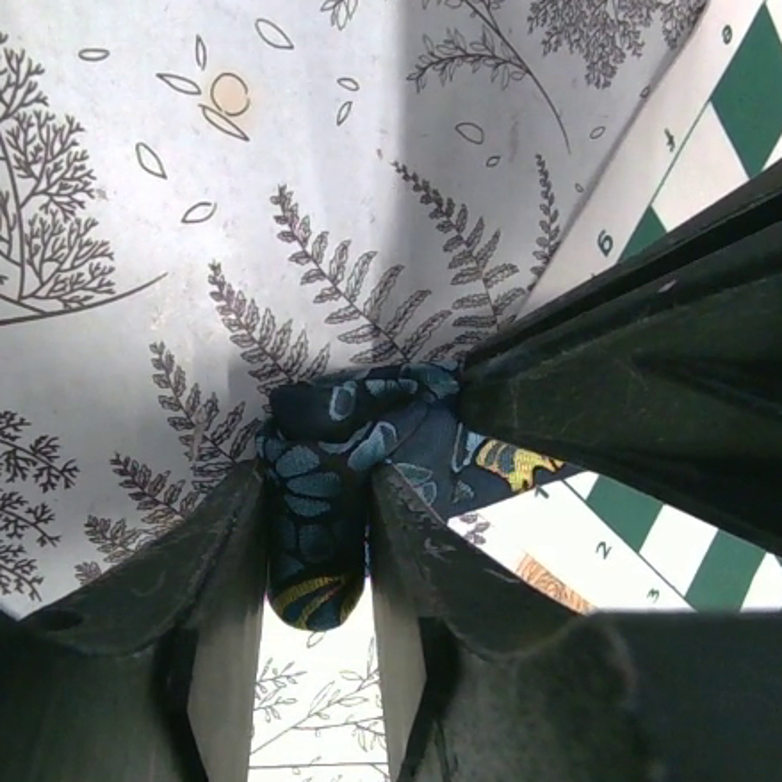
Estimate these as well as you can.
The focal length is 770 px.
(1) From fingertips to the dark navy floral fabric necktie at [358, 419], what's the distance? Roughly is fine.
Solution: 2cm
